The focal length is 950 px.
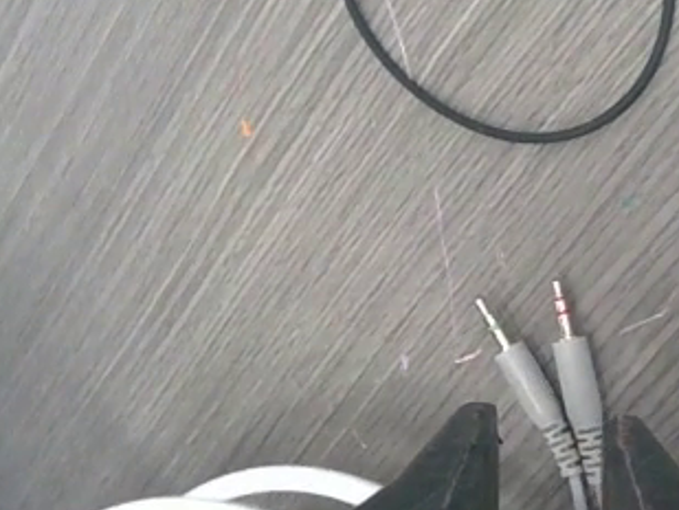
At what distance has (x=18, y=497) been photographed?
0.34 m

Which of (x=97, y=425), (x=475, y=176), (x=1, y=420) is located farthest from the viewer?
(x=1, y=420)

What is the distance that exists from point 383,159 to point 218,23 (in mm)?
68

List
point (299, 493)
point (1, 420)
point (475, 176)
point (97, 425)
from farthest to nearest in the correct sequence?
point (1, 420) > point (97, 425) > point (299, 493) > point (475, 176)

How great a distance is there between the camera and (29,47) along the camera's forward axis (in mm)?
332

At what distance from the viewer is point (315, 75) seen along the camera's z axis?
0.27 m

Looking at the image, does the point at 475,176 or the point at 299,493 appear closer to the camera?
the point at 475,176

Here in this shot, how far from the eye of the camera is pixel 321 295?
0.26m

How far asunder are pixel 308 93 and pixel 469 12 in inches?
2.04

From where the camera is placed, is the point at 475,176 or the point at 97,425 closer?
the point at 475,176

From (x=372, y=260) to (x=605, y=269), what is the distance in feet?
0.21

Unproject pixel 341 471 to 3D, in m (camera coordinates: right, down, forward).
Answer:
(0.001, 0.057, 0.255)

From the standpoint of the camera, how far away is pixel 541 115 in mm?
225

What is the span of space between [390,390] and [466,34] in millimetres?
92

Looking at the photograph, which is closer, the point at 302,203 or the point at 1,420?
the point at 302,203

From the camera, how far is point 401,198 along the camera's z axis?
249mm

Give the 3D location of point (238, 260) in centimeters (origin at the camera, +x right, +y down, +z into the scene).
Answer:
(-2.7, 0.2, 28.1)

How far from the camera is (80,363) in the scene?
0.32 meters

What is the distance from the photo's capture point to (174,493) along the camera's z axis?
0.30 meters

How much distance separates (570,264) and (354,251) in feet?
0.20

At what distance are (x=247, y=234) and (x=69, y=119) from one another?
3.09 inches

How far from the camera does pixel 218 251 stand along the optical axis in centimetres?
28.6

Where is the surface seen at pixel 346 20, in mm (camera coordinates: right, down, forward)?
(3, -61, 260)
